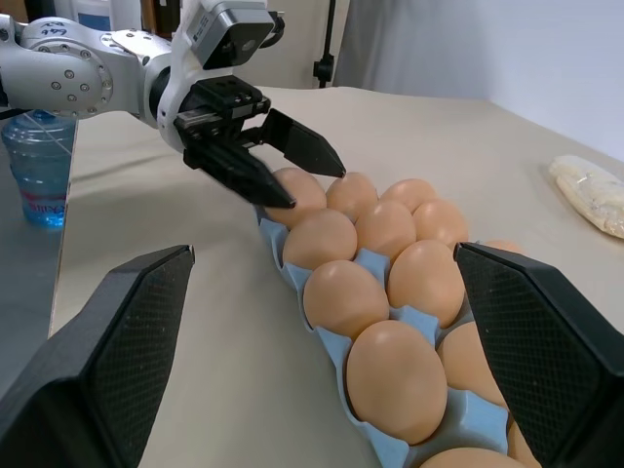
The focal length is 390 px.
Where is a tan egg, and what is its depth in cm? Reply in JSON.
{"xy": [345, 299], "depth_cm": 19.1}
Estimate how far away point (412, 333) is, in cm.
17.2
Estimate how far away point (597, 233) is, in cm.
39.2
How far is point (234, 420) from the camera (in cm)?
16.9
